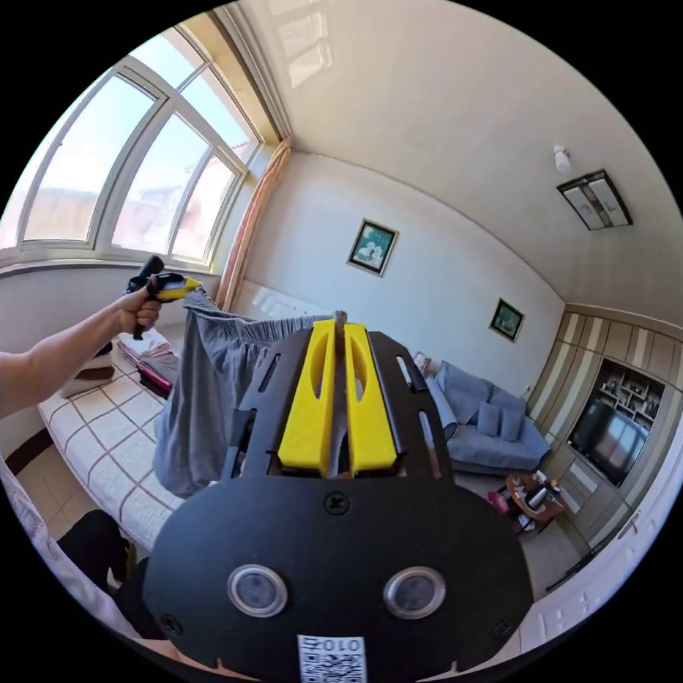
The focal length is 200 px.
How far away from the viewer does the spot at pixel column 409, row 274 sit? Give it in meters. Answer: 2.23
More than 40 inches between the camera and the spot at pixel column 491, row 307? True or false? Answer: True.
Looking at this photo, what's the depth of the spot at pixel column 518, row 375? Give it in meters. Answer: 2.32
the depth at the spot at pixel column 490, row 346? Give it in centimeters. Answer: 229
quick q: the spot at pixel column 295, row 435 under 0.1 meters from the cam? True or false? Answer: True.
